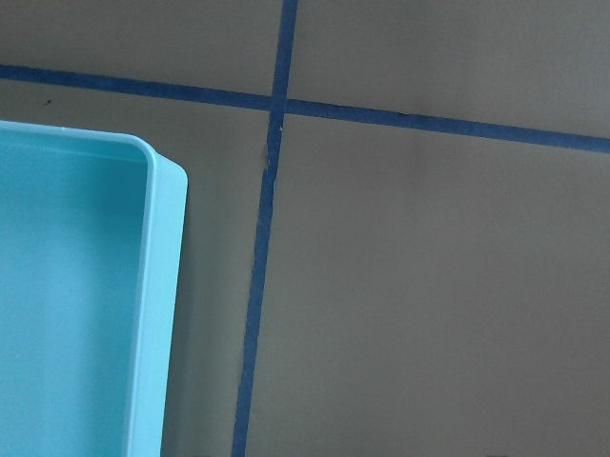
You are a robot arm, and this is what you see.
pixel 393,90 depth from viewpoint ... 0.318 m
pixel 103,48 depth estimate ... 0.312 m
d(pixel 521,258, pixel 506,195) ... 0.049 m
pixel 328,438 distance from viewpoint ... 0.338 m
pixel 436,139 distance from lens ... 0.322 m
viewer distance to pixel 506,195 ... 0.326 m
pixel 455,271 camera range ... 0.330 m
